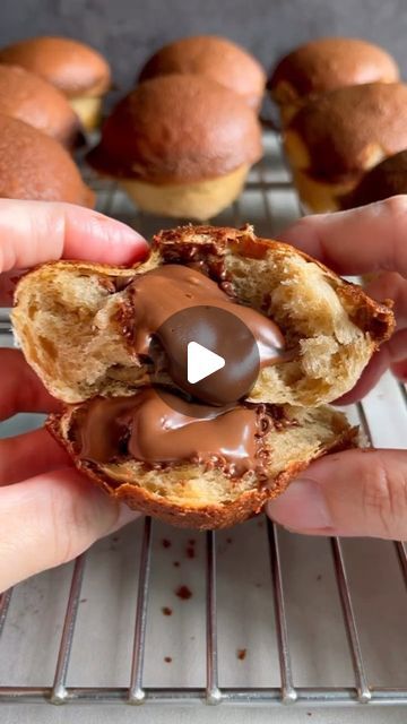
> Looking at this photo, what's the depth of the baked bun @ column 111, row 369 (millimetres)?
About 265 mm.
> Could you tell me the width of the baked bun @ column 111, row 369 (millimetres)?
About 79 mm.
> Roughly how long would you say the molten chocolate @ column 173, row 432 is (millimetres)?
About 42 mm.
> From where this photo was taken, how far away is the molten chocolate @ column 173, row 432 (millimetres)?
About 247 mm.
